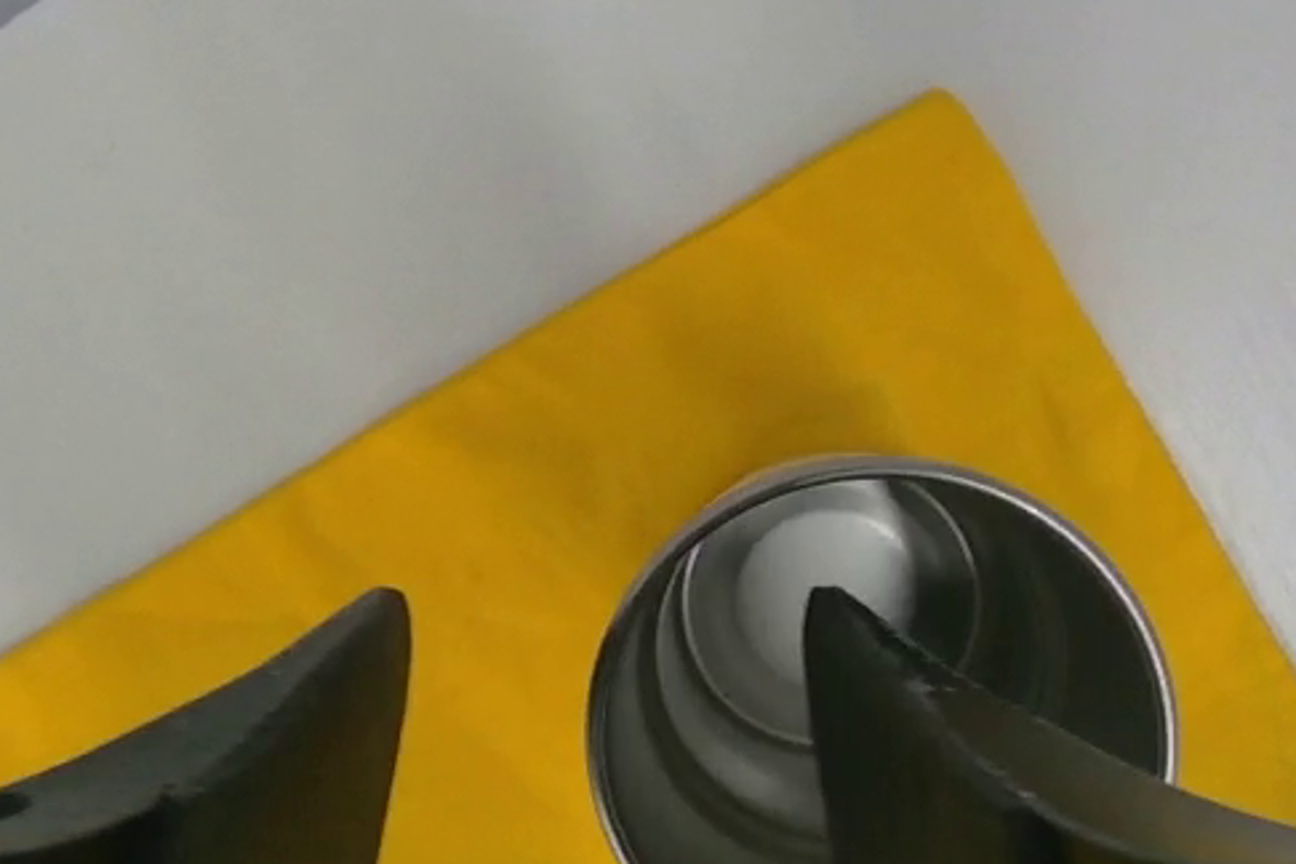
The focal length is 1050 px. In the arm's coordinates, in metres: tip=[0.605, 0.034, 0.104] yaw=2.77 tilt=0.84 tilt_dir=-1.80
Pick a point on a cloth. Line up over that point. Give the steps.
Cloth: pixel (878, 308)
Where the gripper would land: (662, 547)
Offset right in the image ≈ 0.043 m
Offset up in the image ≈ 0.049 m
Image right, in the arm's axes = (cos(yaw), sin(yaw)) = (cos(2.77), sin(2.77)) = (-0.932, 0.363)
Image up, in the arm's axes = (-sin(yaw), cos(yaw)) = (-0.363, -0.932)
Move = offset right × image right + offset up × image up = 0.043 × (-0.932, 0.363) + 0.049 × (-0.363, -0.932) = (-0.058, -0.030) m
Goal = tip + move = (0.605, 0.034) + (-0.058, -0.030) = (0.547, 0.004) m
Length of the move = √((-0.058)² + (-0.030)²) = 0.065 m
Lined up before moving (within 0.02 m)? 0.065 ≥ 0.02, so no
